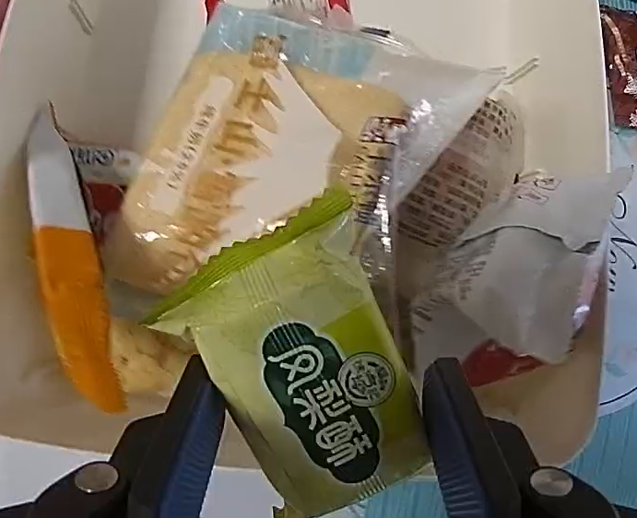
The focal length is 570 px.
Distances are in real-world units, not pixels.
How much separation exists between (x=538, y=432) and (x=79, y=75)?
27.3 centimetres

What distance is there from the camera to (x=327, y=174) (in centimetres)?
20.0

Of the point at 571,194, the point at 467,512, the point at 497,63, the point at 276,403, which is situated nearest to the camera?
the point at 467,512

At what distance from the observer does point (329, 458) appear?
107 mm

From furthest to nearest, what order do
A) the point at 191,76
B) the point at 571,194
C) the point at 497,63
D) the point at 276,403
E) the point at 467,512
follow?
the point at 497,63
the point at 191,76
the point at 571,194
the point at 276,403
the point at 467,512

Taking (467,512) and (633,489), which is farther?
(633,489)

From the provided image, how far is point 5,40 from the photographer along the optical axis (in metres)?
0.18

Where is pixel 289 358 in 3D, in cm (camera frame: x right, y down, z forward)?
(-0.6, 1.9, 10.5)

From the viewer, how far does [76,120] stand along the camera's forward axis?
25.8 cm

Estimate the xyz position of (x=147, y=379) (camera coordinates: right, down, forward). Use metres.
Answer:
(-0.064, 0.046, 0.205)

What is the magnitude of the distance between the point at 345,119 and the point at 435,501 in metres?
0.20

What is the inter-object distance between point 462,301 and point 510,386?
75mm

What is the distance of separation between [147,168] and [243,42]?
66mm

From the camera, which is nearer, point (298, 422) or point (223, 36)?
point (298, 422)

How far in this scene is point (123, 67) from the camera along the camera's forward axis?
267mm

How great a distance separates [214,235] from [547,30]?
7.55 inches

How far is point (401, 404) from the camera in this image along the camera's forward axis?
0.11 m

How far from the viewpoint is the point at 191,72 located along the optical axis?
0.741 ft

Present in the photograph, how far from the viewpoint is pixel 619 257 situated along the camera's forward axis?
0.30 m

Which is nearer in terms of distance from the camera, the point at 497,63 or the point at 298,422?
the point at 298,422

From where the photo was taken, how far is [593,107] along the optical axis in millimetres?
214

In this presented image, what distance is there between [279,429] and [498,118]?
0.642ft

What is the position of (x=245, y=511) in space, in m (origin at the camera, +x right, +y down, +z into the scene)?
(-0.037, 0.128, 0.266)
